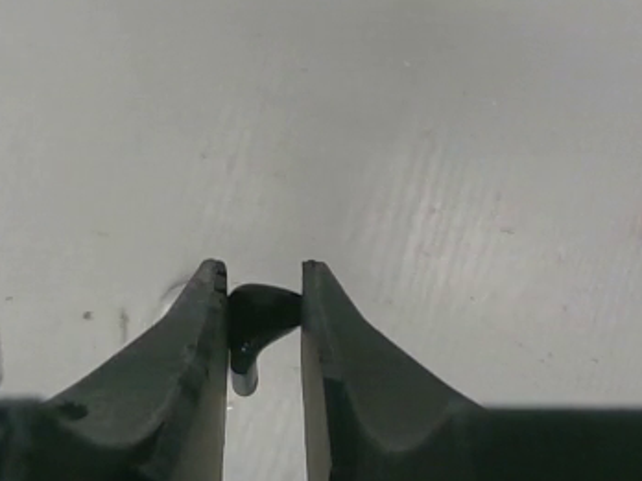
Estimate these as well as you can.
Let me know the depth of point x=545, y=174. A rough figure will do. Reply in plain English. About 30 cm from the camera.
Depth of point x=469, y=135 from the viewer? A rough figure will do. Reply in plain English. 29 cm, roughly.
Give me the depth of point x=196, y=174. A rough figure will do. Reply in plain English. It's 30 cm away.
So how far away from us is point x=314, y=131 in this picture? A rough figure will do. Reply in plain English. Roughly 29 cm.
Estimate the camera's range to point x=192, y=85. A rough figure will do. Reply in plain English. That's 29 cm.
what is distance of point x=286, y=404 to the camera
A rough figure will do. Reply in plain English. Somewhere near 31 cm.
